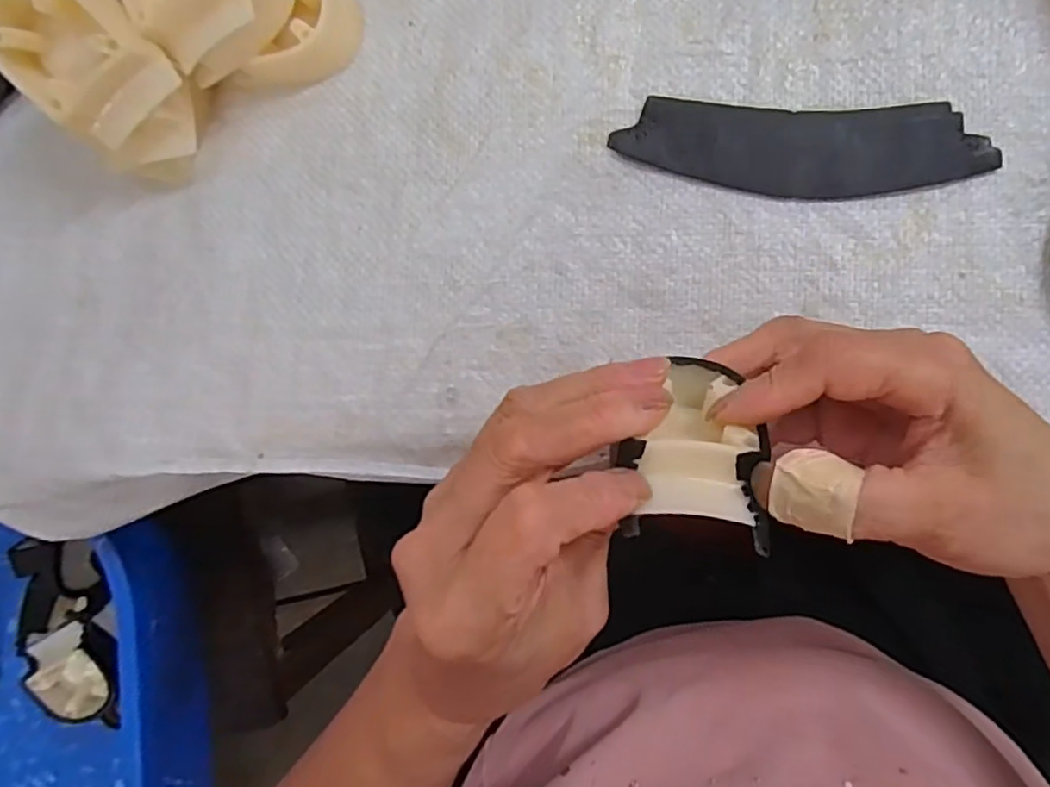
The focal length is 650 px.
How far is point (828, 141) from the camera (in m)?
0.274
